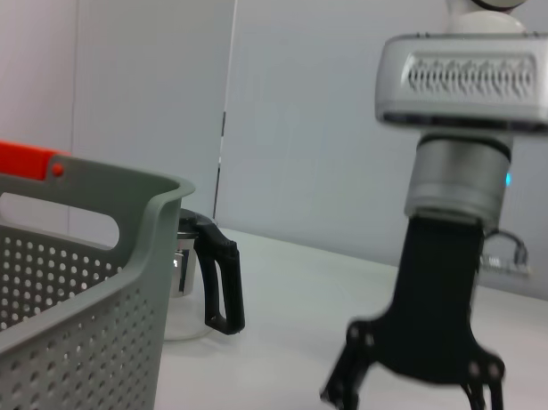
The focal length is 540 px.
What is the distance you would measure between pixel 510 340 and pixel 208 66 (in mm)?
571

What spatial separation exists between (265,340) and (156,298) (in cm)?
26.9

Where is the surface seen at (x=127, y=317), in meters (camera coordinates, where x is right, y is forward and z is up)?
(-0.080, 0.296, -0.061)

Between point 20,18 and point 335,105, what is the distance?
0.502m

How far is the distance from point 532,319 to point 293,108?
0.470 meters

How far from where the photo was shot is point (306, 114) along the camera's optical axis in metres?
0.890

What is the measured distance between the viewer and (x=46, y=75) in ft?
1.778

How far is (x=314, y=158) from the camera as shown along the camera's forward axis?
902 millimetres

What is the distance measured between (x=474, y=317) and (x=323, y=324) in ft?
0.732

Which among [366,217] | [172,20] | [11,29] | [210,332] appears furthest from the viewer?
[366,217]

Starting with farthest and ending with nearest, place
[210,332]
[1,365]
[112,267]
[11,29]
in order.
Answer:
[210,332]
[11,29]
[112,267]
[1,365]

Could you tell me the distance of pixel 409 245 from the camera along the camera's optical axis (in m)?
0.352

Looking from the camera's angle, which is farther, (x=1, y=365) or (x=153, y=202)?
(x=153, y=202)

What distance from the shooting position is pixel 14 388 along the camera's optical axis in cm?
21.6

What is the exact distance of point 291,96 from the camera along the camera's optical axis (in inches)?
35.05

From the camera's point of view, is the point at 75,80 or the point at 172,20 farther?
the point at 172,20

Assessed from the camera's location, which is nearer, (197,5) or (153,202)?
(153,202)

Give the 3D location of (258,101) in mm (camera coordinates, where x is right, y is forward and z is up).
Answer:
(-25, 906, 173)

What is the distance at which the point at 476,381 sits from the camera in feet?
1.100

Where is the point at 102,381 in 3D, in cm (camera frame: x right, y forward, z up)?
(-9.0, 28.4, -9.3)

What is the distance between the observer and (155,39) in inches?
27.70

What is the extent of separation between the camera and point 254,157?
0.929 metres

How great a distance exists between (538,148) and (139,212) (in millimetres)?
657
